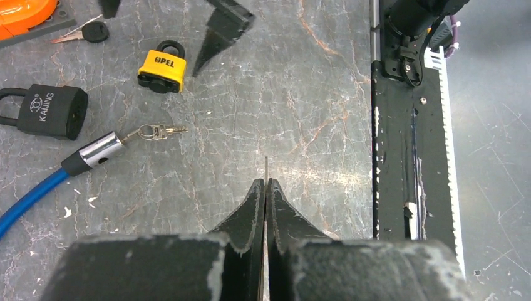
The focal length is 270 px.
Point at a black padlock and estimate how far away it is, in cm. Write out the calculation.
Position in the image: (52, 113)
Edges: (41, 135), (44, 85)
Apparent size = √((44 − 41)² + (135 − 85)²) = 50 px
True size ≈ 5.3 cm
Depth = focal length × true size ÷ apparent size = 270 × 5.3 ÷ 50 = 28.6 cm
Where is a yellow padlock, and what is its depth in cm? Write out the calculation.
Position in the image: (161, 72)
Edges: (144, 63), (185, 70)
Apparent size = √((185 − 144)² + (70 − 63)²) = 42 px
True size ≈ 4.6 cm
Depth = focal length × true size ÷ apparent size = 270 × 4.6 ÷ 42 = 29.6 cm
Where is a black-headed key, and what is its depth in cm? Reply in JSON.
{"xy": [92, 32], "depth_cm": 32.7}
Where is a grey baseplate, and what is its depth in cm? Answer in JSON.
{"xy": [59, 21], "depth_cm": 31.8}
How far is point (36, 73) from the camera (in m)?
0.31
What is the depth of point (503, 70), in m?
0.46
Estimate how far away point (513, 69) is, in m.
0.47
